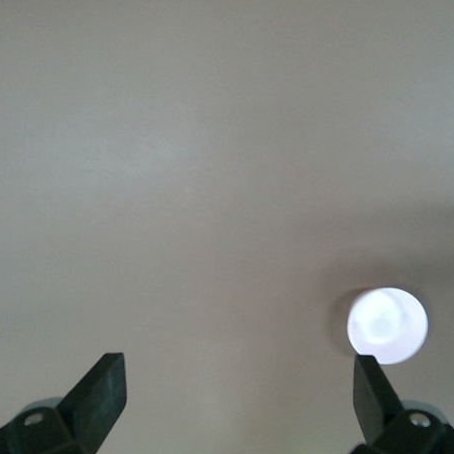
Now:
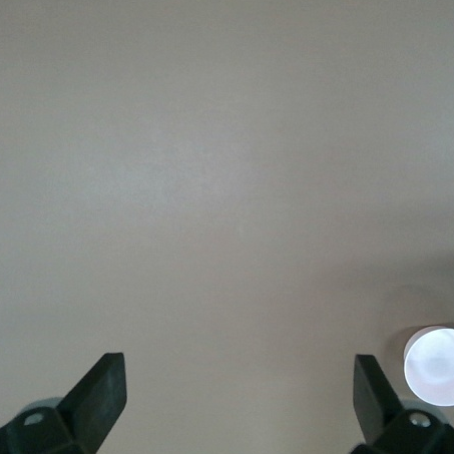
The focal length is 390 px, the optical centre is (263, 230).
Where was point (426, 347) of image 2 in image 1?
[370, 307]
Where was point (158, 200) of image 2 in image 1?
[101, 158]
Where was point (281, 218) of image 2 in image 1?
[228, 179]
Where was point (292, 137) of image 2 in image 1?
[240, 96]
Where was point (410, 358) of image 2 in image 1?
[354, 318]
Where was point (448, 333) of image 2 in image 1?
[391, 294]
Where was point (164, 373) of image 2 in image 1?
[108, 338]
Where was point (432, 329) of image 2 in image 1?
[376, 290]
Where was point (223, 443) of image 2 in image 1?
[170, 408]
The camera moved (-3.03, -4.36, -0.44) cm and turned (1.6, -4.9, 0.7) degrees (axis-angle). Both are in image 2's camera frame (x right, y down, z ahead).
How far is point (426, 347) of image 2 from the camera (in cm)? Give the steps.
Match in image 1: (370, 307)
Lens distortion: small
Corrected for the turn = (370, 307) rotated by (-1.6, 4.9, -0.7) degrees = (409, 319)
Shift in y = 319 − 347 = -28 px
Pixels from centre = 319 − 230 = 89 px
Depth = (focal length × move down − pixels from centre × move ahead) ÷ shift = (390 × (-4.36) − 89 × (-0.44)) ÷ (-28) = (-1700.4 − (-39.16)) ÷ (-28) = -1661.24 ÷ (-28) = 59.3 cm
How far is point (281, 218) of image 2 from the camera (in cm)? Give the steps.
Match in image 1: (228, 179)
Lens distortion: small
Corrected for the turn = (228, 179) rotated by (-1.6, 4.9, -0.7) degrees = (261, 190)
Shift in y = 190 − 218 = -28 px
Pixels from centre = 190 − 230 = -40 px
Depth = (focal length × move down − pixels from centre × move ahead) ÷ shift = (390 × (-4.36) − (-40) × (-0.44)) ÷ (-28) = (-1700.4 − 17.6) ÷ (-28) = -1718 ÷ (-28) = 61.4 cm
